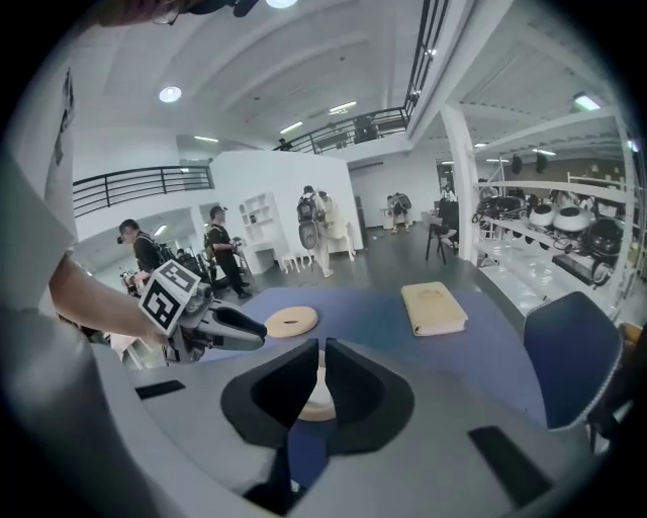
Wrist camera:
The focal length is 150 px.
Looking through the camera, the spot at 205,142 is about 13 feet away.
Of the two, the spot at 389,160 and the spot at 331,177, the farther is the spot at 389,160.
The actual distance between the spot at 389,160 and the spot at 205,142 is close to 22 feet.
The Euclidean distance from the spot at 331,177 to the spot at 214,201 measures 12 feet.
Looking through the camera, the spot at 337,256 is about 12 feet away.
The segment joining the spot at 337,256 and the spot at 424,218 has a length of 7 feet.
